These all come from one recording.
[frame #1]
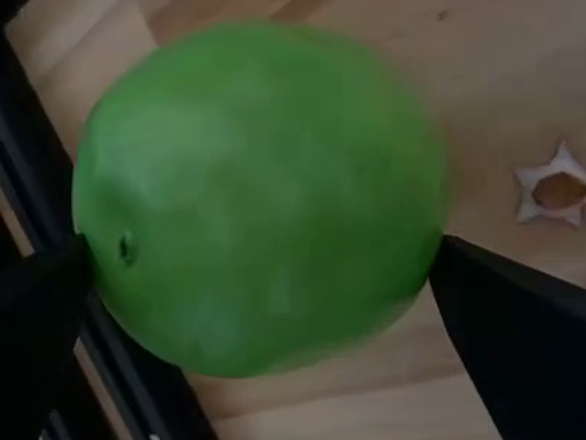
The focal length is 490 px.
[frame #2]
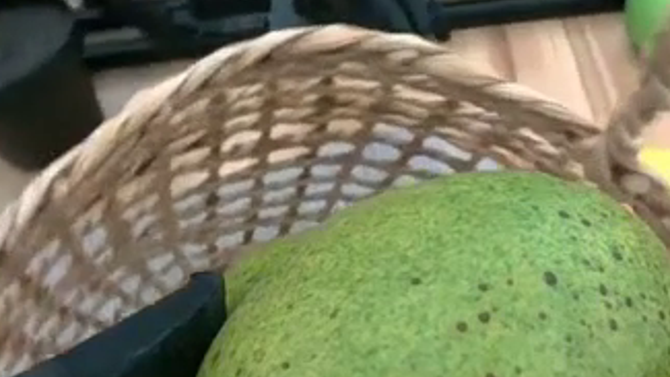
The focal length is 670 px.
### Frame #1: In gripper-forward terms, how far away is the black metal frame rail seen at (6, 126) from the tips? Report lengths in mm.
89 mm

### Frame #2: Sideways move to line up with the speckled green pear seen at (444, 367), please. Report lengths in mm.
left 5 mm

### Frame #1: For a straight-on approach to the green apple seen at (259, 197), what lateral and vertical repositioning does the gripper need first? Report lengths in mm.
left 4 mm / up 23 mm

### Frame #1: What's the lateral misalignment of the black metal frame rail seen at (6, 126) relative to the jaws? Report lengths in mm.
left 96 mm

